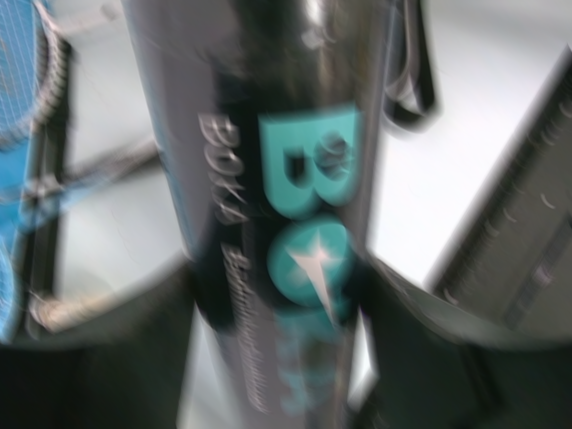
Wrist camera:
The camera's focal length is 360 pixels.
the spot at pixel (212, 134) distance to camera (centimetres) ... 8.3
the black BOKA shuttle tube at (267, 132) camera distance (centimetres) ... 8.1
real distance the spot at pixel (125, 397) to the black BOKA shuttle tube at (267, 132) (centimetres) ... 6.3
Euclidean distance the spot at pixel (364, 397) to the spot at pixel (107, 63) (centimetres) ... 43.7
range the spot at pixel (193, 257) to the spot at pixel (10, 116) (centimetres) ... 38.6
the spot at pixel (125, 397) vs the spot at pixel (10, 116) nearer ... spot at pixel (125, 397)
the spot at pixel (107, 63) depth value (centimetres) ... 38.9
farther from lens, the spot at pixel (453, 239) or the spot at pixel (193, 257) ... spot at pixel (453, 239)
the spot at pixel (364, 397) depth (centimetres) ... 34.5
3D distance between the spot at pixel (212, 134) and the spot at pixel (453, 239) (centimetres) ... 32.2
